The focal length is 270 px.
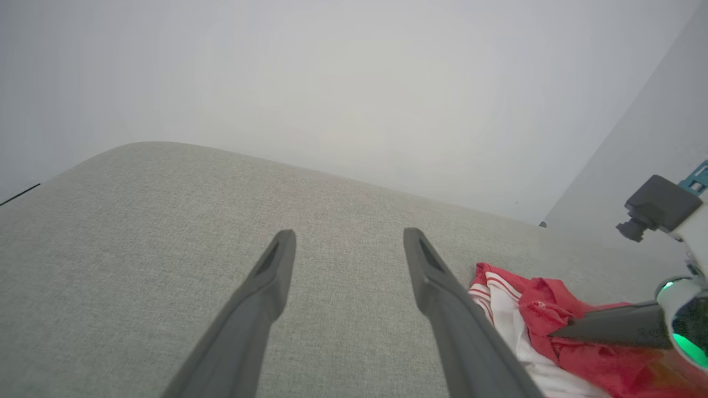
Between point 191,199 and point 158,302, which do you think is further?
point 191,199

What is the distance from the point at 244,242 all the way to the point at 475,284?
0.766 ft

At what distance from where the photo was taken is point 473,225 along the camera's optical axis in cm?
39.9

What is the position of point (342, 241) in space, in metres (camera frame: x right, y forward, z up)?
(-0.011, 0.294, -0.056)

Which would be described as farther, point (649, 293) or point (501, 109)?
point (501, 109)

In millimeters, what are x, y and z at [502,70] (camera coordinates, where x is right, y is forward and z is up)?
(295, 532, 238)

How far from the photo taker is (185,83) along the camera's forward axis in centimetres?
55.5

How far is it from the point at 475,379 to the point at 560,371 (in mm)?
227

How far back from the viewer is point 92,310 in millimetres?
184

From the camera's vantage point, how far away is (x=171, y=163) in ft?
1.208

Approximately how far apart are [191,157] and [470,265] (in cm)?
40.2

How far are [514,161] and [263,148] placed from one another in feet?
1.919

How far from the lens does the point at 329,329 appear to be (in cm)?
21.1

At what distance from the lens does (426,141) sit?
0.613 meters

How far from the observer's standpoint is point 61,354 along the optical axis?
0.517ft

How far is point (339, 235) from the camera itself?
0.301 metres

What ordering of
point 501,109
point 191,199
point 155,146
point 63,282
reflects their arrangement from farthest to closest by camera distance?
1. point 501,109
2. point 155,146
3. point 191,199
4. point 63,282

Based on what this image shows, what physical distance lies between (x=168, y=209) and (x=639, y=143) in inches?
36.25

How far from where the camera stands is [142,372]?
6.35 inches

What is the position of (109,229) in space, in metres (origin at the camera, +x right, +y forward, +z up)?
(-0.228, 0.247, -0.037)

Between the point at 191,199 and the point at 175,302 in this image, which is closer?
the point at 175,302

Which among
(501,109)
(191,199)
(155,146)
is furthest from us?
(501,109)

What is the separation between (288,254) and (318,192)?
0.935ft
